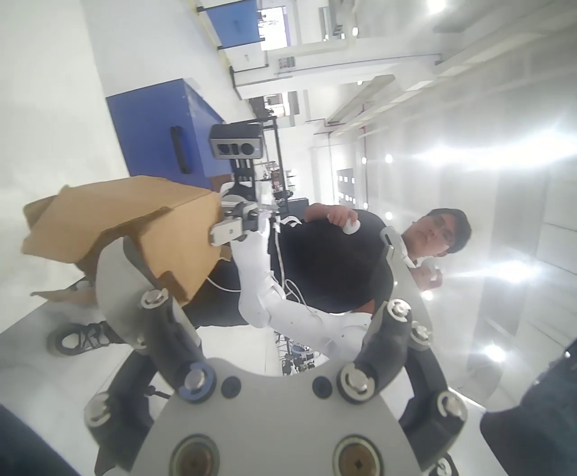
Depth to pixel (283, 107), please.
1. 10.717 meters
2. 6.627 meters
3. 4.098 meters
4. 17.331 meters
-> 2
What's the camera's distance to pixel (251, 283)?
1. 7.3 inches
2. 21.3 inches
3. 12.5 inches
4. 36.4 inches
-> 2
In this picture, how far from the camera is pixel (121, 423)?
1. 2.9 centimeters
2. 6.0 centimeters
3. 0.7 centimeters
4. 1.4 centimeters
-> 2
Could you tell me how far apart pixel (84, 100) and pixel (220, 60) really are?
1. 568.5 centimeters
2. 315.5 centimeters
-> 1
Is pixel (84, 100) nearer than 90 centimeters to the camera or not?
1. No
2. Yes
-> 2
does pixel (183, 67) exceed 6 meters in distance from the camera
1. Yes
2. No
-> 2
